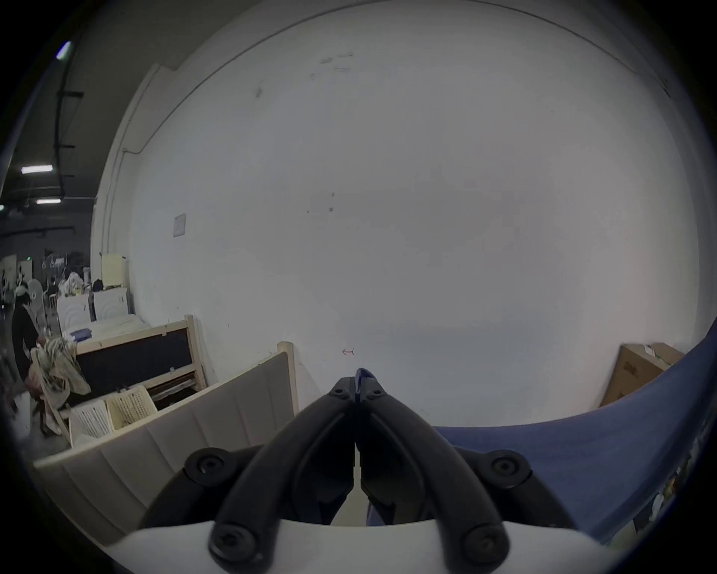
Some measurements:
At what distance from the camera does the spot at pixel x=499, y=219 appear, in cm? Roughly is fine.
57 cm
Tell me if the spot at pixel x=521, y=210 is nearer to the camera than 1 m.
Yes
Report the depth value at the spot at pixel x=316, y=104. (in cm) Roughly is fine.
73 cm
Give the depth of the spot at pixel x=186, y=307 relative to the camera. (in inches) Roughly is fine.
46 in
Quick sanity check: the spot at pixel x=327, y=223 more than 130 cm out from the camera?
No
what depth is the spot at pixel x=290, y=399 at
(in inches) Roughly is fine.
33 in
